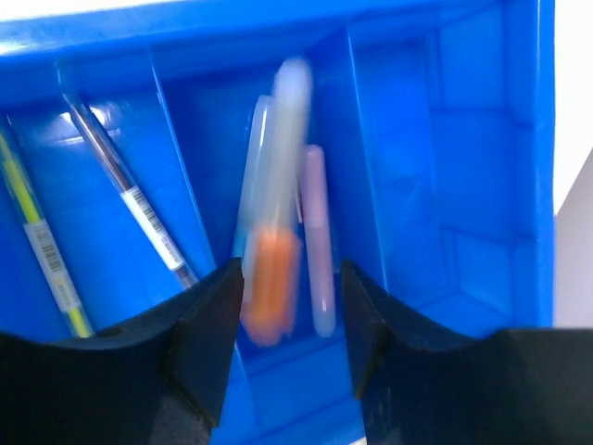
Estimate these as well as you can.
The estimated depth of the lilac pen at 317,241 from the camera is 8.4 in.
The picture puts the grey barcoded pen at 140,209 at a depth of 7.5 in.
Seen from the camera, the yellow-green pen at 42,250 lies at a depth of 7.1 in.
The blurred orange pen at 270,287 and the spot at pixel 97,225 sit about 3.9 in from each other.
